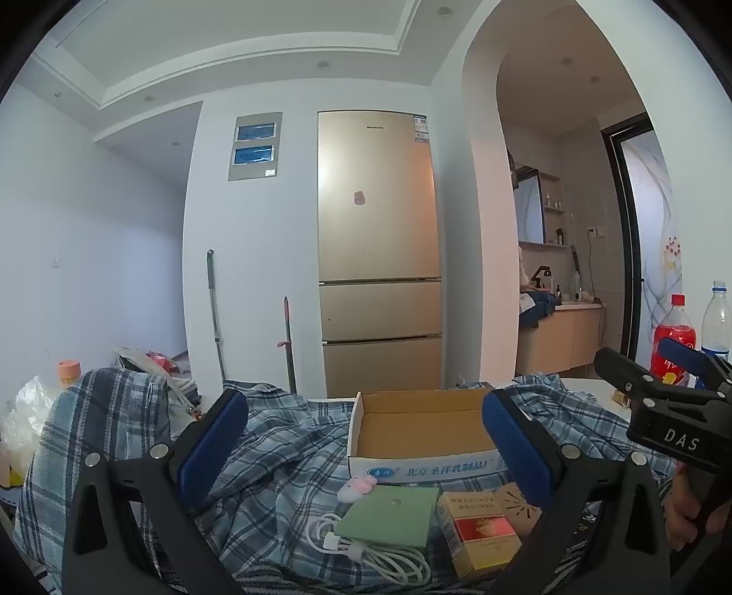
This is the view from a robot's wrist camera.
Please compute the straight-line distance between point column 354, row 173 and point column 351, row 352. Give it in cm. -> Best guess: 77.5 cm.
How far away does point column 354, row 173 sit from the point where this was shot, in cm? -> Approximately 112.0 cm.
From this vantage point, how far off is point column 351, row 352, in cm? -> I'd say 118.2 cm.
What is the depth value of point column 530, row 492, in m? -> Around 0.061 m.
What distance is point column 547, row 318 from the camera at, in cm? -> About 134.7 cm from the camera.
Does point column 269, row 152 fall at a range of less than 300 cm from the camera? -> yes
